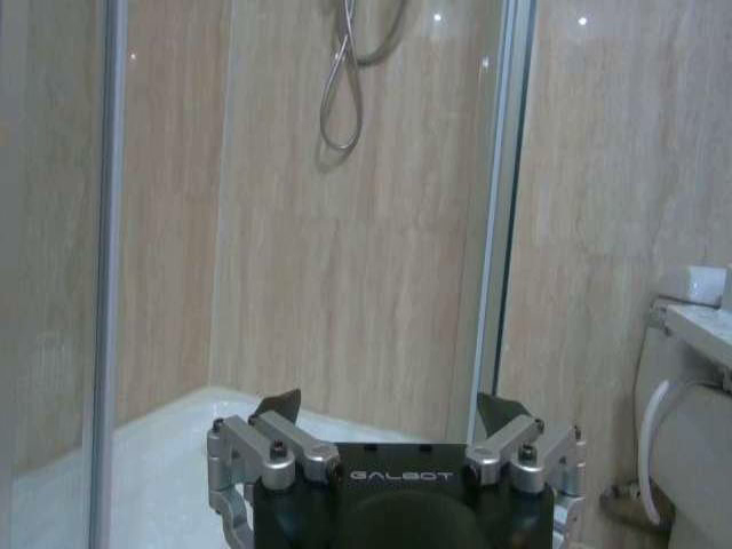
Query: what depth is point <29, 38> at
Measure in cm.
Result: Maybe 33.1 centimetres.
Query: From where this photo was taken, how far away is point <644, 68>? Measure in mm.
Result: 909 millimetres or so.
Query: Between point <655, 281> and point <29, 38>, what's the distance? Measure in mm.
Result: Just about 1162 millimetres.
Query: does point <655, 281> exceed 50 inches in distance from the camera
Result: no
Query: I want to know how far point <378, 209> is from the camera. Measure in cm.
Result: It's 102.1 centimetres away.
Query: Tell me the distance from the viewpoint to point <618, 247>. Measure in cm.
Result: 91.4 centimetres, roughly.
